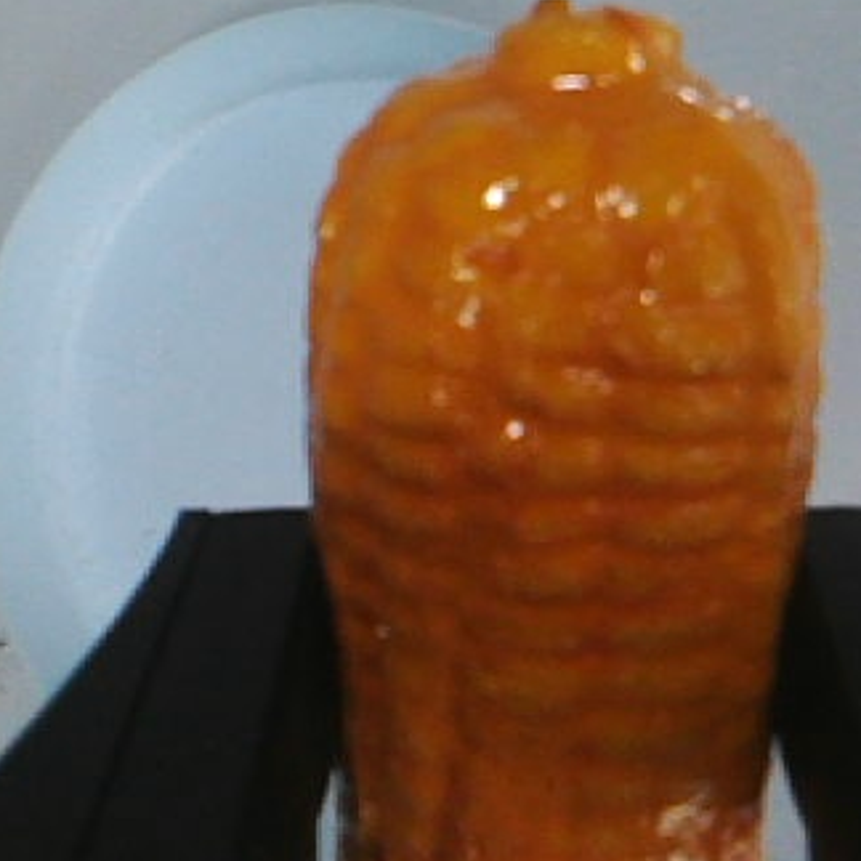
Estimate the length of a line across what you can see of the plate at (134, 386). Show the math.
Real size ~ 16.4 cm
Opposite edges: (36, 674), (298, 9)
Size in the image = sqrt((298 - 36)**2 + (674 - 9)**2) = 715 px
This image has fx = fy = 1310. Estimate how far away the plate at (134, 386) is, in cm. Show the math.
Distance from the camera = focal length * real size / size in the image = 1310 * 16.4 / 715 = 30.0 cm
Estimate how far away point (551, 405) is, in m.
0.092
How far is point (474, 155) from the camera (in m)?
0.095
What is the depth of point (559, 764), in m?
0.097
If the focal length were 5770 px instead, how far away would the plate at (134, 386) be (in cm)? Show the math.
Distance from the camera = focal length * real size / size in the image = 5770 * 16.4 / 715 = 132.3 cm
